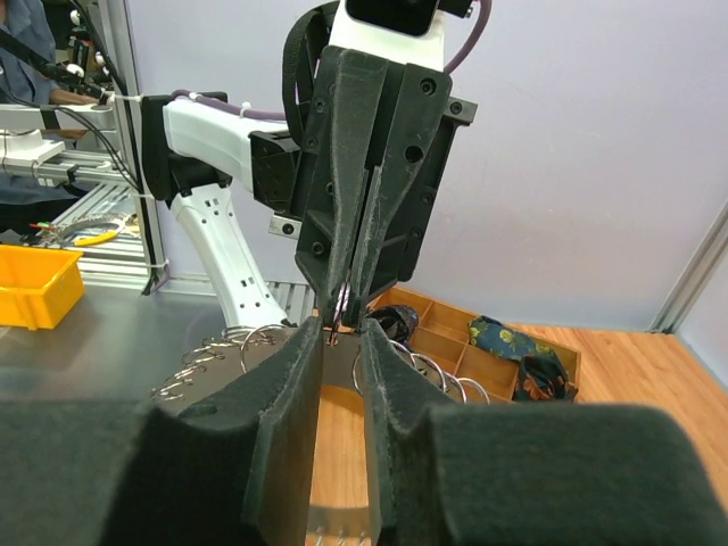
In this image, which is closer: the spot at pixel (82, 342) or the spot at pixel (645, 432)? Tell me briefly.
Answer:
The spot at pixel (645, 432), I think.
depth check: the spot at pixel (124, 228) vs the spot at pixel (155, 99), which is farther
Tell me briefly.
Answer:
I'd go with the spot at pixel (124, 228).
Could you estimate how far the spot at pixel (146, 330) is from the camera? Roughly is fine. Tell me briefly.
Answer:
It's roughly 72 cm from the lens.
Depth estimate for the spot at pixel (718, 398), please. Roughly is fine. Tell me briefly.
Answer:
Depth: 73 cm.
What's the z-distance of the spot at pixel (549, 286) from the camera? Roughly is fine. Tell me briefly.
Answer:
About 86 cm.
